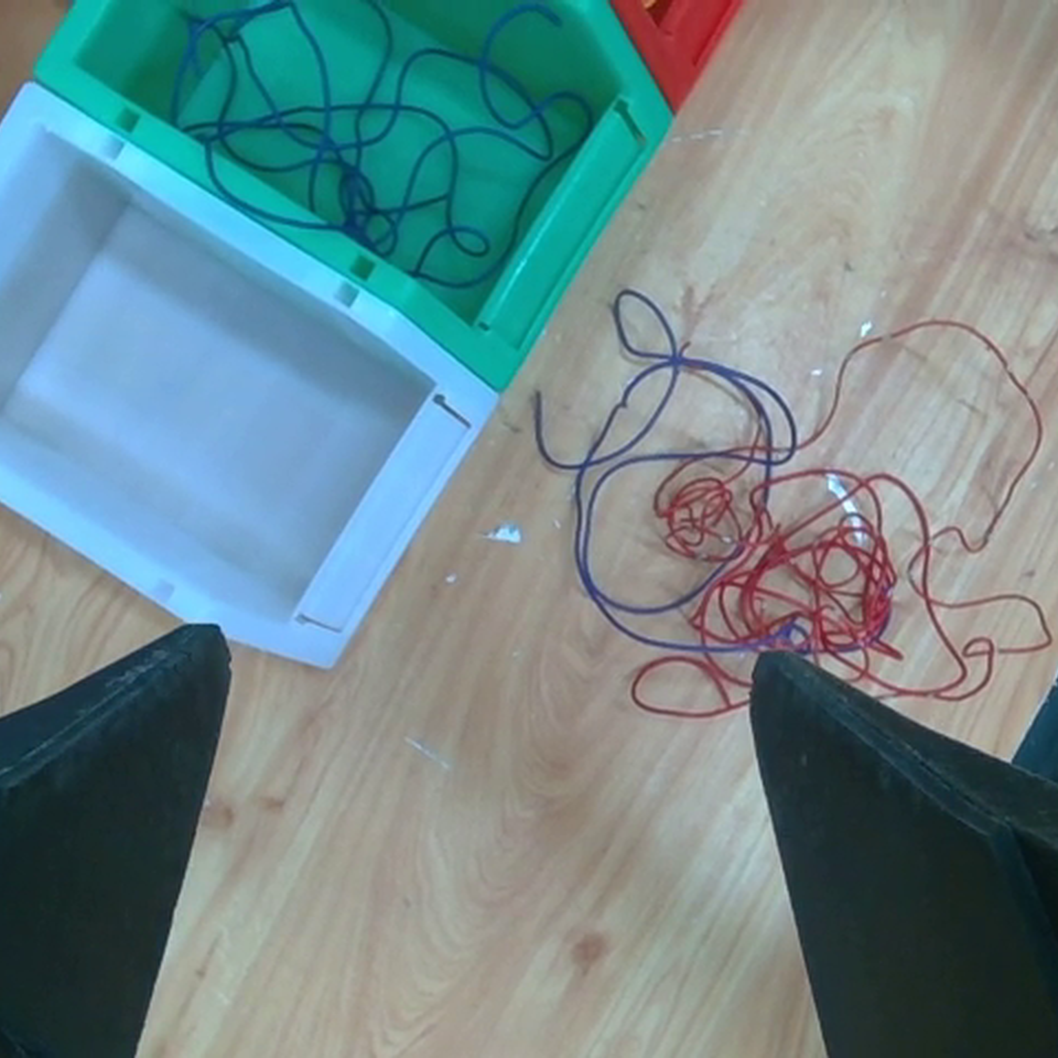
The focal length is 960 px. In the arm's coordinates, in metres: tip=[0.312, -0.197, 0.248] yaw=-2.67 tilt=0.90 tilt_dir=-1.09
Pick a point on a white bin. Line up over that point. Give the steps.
White bin: at (126, 362)
Spot straight below the gripper: (506, 598)
Gap right in the picture: about -0.151 m
Gap up in the picture: about 0.091 m
Picture right, in the arm's axes = (cos(yaw), sin(yaw)) = (cos(-2.67), sin(-2.67)) = (-0.891, -0.454)
Picture up, in the arm's axes = (-sin(yaw), cos(yaw)) = (0.454, -0.891)
Move = gap right * picture right + gap up * picture up = -0.151 * (-0.891, -0.454) + 0.091 * (0.454, -0.891) = (0.176, -0.013) m
New position = tip + move = (0.312, -0.197) + (0.176, -0.013) = (0.488, -0.210) m
Length of the move = sqrt(0.176^2 + (-0.013)^2) = 0.176 m
Already lined up (within 0.02 m)? 0.176 >= 0.02, so no
